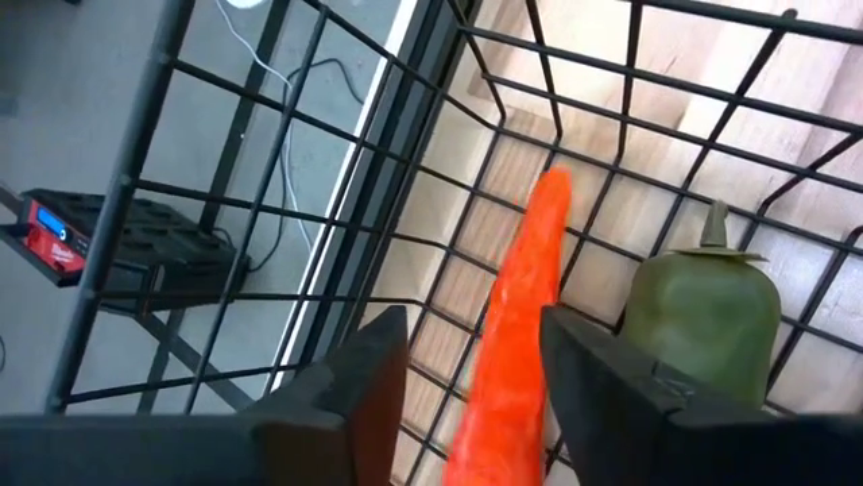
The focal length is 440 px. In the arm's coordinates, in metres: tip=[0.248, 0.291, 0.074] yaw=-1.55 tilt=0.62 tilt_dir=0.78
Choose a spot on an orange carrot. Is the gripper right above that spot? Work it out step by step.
Orange carrot: at (519, 324)
Where the gripper would land: (521, 312)
Error right in the image ≈ -0.001 m
Error up in the image ≈ -0.004 m
Image right, in the arm's axes = (cos(yaw), sin(yaw)) = (cos(-1.55), sin(-1.55)) = (0.021, -1.000)
Image up, in the arm's axes = (-sin(yaw), cos(yaw)) = (1.000, 0.021)
Move = error right · image right + error up · image up = -0.001 · (0.021, -1.000) + (-0.004) · (1.000, 0.021) = (-0.004, 0.001) m
Goal = tip + move = (0.248, 0.291) + (-0.004, 0.001) = (0.244, 0.292) m
Length of the move = √((-0.004)² + 0.001²) = 0.004 m
Lined up (within 0.02 m)? 0.004 < 0.02, so yes
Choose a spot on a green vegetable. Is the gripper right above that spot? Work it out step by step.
Green vegetable: at (701, 317)
Where the gripper would land: (521, 312)
Error right in the image ≈ 0.053 m
Error up in the image ≈ -0.001 m
Image right, in the arm's axes = (cos(yaw), sin(yaw)) = (cos(-1.55), sin(-1.55)) = (0.021, -1.000)
Image up, in the arm's axes = (-sin(yaw), cos(yaw)) = (1.000, 0.021)
Move = error right · image right + error up · image up = 0.053 · (0.021, -1.000) + (-0.001) · (1.000, 0.021) = (0.000, -0.053) m
Goal = tip + move = (0.248, 0.291) + (0.000, -0.053) = (0.248, 0.238) m
Length of the move = √(0.000² + (-0.053)²) = 0.053 m
Lined up (within 0.02 m)? 0.053 ≥ 0.02, so no
